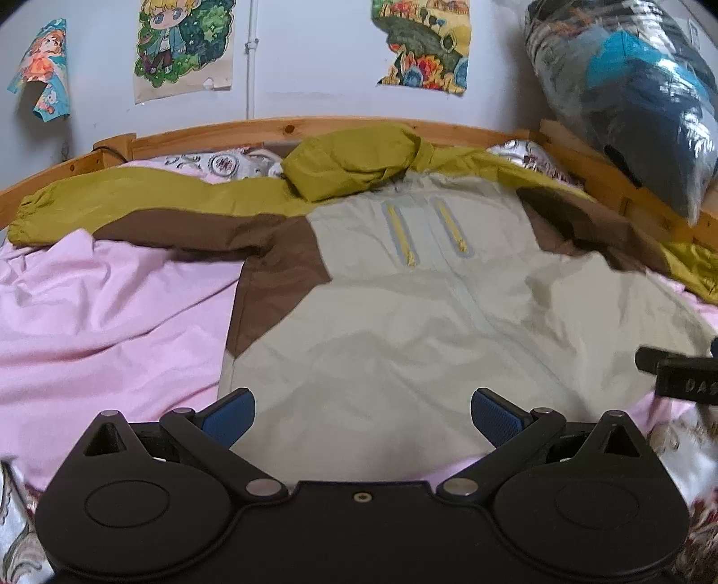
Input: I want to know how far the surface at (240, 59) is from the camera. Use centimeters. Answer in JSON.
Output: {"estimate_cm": 59.9}
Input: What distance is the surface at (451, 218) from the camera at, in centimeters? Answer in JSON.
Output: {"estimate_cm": 59.1}
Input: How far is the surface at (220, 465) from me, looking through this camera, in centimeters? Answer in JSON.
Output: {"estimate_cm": 6.5}
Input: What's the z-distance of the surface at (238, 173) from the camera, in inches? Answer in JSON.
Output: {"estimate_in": 24.6}
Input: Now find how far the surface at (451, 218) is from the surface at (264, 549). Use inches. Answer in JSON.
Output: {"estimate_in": 24.2}
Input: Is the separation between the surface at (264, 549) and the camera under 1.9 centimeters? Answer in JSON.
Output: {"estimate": false}
